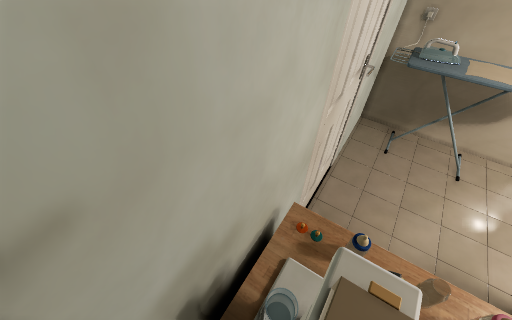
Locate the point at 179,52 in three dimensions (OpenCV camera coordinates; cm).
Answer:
(-7.7, -10.8, 23.7)

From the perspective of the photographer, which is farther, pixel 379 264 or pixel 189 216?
pixel 379 264

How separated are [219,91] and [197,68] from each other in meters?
0.055

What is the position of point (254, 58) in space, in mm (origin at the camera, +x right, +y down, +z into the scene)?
(-2, -153, 358)

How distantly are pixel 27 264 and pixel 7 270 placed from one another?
0.012m

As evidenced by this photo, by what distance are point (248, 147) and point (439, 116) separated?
8.588 ft

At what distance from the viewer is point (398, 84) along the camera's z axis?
234.2 centimetres

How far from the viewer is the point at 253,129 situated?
0.457m

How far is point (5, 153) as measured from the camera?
0.154 metres

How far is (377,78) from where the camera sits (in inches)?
95.04

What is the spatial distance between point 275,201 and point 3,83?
0.784m

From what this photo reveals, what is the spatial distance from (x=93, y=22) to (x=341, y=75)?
104.0 cm

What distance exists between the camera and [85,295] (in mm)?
264

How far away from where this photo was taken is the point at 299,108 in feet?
2.138

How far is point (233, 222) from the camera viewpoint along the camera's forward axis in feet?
1.891

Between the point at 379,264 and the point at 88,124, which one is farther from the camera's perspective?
the point at 379,264

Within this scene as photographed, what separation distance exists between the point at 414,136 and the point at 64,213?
9.889 ft

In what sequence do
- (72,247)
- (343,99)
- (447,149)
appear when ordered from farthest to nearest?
(447,149), (343,99), (72,247)

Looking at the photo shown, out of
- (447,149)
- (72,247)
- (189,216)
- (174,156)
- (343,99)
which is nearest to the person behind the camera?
(72,247)

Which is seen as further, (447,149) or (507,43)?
(447,149)

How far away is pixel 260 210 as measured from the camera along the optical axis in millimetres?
742

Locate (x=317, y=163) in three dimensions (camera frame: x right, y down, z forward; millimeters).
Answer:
(396, 23, 1525)

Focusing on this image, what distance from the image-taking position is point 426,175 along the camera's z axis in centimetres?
218.4
